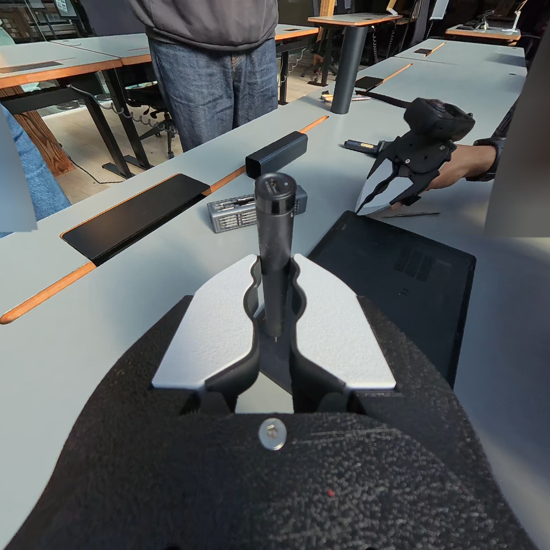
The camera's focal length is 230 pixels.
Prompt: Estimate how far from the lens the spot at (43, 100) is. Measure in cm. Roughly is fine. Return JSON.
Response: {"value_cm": 112}

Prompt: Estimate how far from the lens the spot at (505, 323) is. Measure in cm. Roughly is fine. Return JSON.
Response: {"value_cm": 30}

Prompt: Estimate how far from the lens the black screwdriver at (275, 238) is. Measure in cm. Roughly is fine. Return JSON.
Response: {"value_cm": 11}

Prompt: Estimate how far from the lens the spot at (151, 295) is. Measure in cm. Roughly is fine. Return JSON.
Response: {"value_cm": 31}

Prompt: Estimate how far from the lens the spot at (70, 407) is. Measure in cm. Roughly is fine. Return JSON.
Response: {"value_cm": 23}

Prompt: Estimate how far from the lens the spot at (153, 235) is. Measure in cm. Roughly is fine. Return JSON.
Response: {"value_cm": 38}

